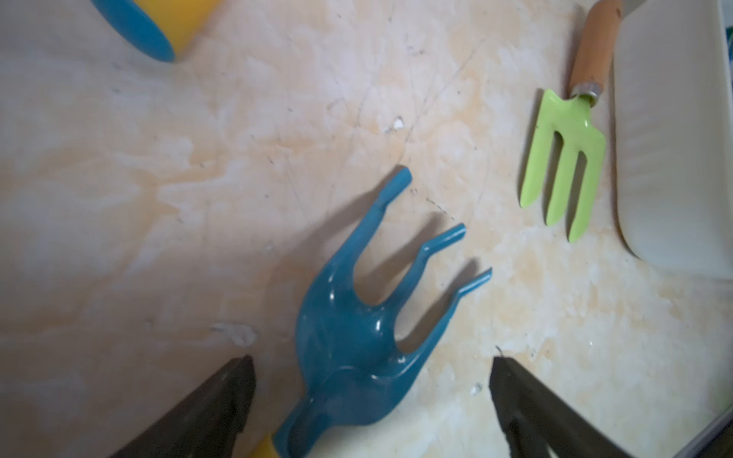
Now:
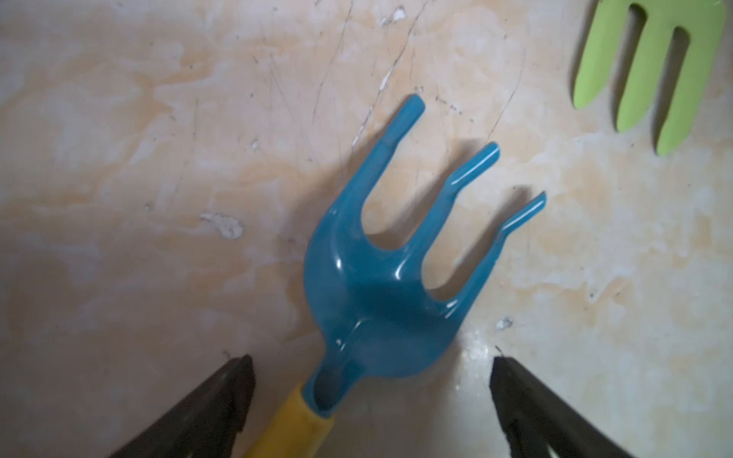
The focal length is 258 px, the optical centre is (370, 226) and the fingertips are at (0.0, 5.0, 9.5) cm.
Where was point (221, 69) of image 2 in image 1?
[235, 169]
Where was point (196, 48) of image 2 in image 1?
[207, 146]
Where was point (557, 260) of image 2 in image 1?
[510, 330]
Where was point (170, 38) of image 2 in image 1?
[177, 133]
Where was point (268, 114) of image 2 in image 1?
[283, 215]
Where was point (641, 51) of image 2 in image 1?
[560, 166]
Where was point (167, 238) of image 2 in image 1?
[171, 354]
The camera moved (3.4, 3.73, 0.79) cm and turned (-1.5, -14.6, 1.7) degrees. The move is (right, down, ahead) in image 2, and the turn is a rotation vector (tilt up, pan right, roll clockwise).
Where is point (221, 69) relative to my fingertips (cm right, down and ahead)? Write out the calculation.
In image 1: (235, 169)
Lens distortion: small
With the camera's turn undone = (235, 169) rotated by (1.5, 14.6, -1.7) degrees = (308, 170)
Disparity in y = 170 - 69 = 101 px
Pixels from centre = 170 - 226 = -56 px
Depth = (focal length * move down - pixels from centre * move ahead) / disparity = (258 * 3.73 - (-56) * 0.79) / 101 = (962.34 - (-44.24)) / 101 = 1006.58 / 101 = 10.0 cm
Right of the camera: about -5.8 cm
Down from the camera: about -5.7 cm
From the fingertips = (right, down, depth) - fingertips = (-5.8, -5.7, 10.0) - (0.0, 5.0, 9.5) = (-5.8, -10.7, 0.5) cm
Between the fingers? no
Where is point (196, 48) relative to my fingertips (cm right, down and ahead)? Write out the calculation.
In image 1: (207, 146)
Lens distortion: small
With the camera's turn undone = (207, 146) rotated by (1.5, 14.6, -1.7) degrees = (285, 152)
Disparity in y = 152 - 48 = 104 px
Pixels from centre = 152 - 226 = -74 px
Depth = (focal length * move down - pixels from centre * move ahead) / disparity = (258 * 3.73 - (-74) * 0.79) / 104 = (962.34 - (-58.46)) / 104 = 1020.8 / 104 = 9.8 cm
Right of the camera: about -6.7 cm
Down from the camera: about -6.4 cm
From the fingertips = (right, down, depth) - fingertips = (-6.7, -6.4, 9.8) - (0.0, 5.0, 9.5) = (-6.7, -11.4, 0.3) cm
Between the fingers? no
